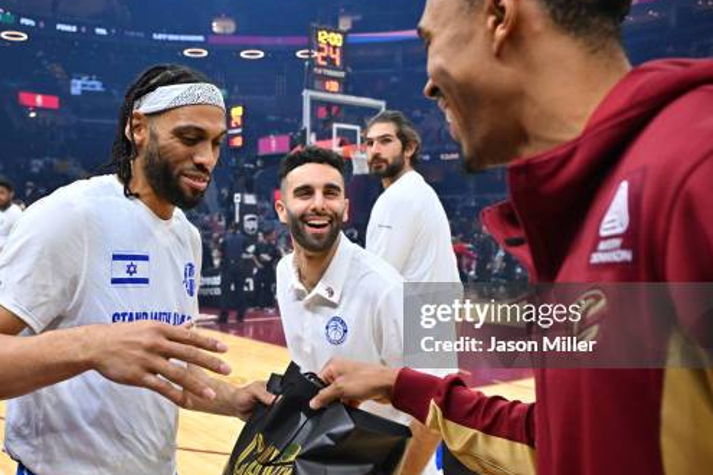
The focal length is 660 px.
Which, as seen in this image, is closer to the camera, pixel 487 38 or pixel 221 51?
pixel 487 38

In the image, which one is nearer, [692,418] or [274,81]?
[692,418]

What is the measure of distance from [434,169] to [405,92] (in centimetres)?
607

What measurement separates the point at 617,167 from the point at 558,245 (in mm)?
154

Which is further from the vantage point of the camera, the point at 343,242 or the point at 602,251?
the point at 343,242

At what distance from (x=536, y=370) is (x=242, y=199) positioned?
45.4 feet

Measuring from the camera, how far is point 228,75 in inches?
1341

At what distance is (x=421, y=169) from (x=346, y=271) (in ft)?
93.0

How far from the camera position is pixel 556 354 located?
907 mm

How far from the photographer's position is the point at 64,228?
5.95 ft

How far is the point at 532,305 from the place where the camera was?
1.03 meters

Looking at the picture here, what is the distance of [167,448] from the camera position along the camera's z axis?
2081 mm

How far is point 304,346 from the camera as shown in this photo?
2.61 meters

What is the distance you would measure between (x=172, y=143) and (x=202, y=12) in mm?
35250

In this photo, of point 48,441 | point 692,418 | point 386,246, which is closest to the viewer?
point 692,418

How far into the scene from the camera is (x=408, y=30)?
3442cm

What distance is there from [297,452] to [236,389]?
0.42m

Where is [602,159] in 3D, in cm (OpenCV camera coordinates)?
(30, -10, 83)

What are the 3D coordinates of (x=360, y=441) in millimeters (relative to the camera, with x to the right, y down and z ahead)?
(10, 525, 1709)

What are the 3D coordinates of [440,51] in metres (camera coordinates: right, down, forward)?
(0.13, -0.29, 1.04)

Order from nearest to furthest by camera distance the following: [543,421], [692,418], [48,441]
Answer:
[692,418] < [543,421] < [48,441]

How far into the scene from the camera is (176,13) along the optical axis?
111ft

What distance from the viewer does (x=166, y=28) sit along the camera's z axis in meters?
33.3
